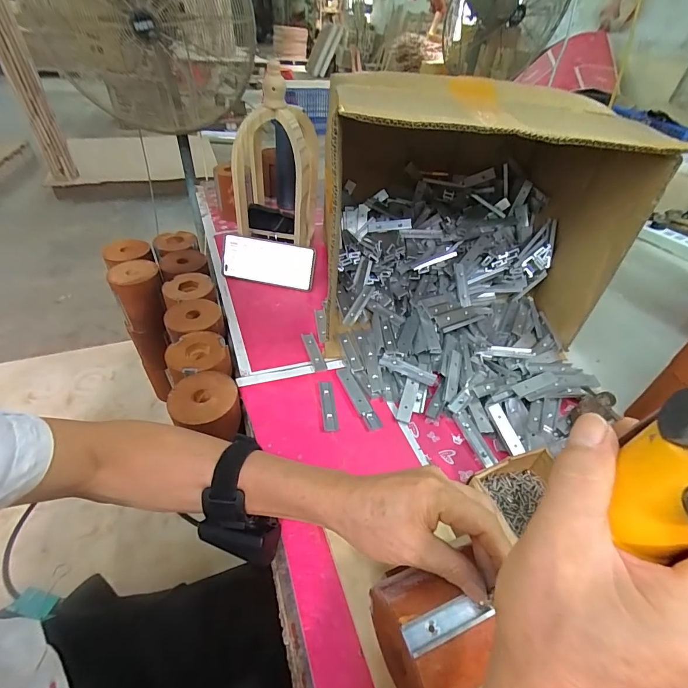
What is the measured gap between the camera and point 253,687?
0.378 m

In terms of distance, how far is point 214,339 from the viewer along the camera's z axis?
515 mm

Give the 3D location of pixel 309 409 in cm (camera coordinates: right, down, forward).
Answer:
(-4.3, 8.3, 47.6)

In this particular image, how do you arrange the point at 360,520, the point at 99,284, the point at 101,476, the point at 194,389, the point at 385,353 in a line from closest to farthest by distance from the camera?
the point at 360,520 < the point at 101,476 < the point at 194,389 < the point at 385,353 < the point at 99,284

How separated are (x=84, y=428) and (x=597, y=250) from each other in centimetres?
62.2

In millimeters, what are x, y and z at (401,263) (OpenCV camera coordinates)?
(104, -146, 675)

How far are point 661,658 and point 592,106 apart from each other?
59.7 cm

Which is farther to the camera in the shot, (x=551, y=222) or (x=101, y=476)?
(x=551, y=222)

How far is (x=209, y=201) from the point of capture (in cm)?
92.0

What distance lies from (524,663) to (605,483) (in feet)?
0.249

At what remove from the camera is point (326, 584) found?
0.333 metres

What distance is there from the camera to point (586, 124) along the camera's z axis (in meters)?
0.502

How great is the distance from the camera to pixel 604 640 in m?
0.127

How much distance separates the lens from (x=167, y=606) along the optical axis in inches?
16.78

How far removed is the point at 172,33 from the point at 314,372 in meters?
1.065

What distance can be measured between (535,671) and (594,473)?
7.8 centimetres

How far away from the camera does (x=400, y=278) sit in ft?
2.190

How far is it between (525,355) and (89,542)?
28.51 inches

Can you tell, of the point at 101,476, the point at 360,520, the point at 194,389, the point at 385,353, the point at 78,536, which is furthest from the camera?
the point at 78,536

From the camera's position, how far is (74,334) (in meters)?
1.541

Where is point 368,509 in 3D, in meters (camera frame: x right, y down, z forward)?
(0.017, 0.116, 0.263)

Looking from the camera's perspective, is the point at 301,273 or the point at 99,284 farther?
the point at 99,284

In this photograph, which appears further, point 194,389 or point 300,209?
point 300,209
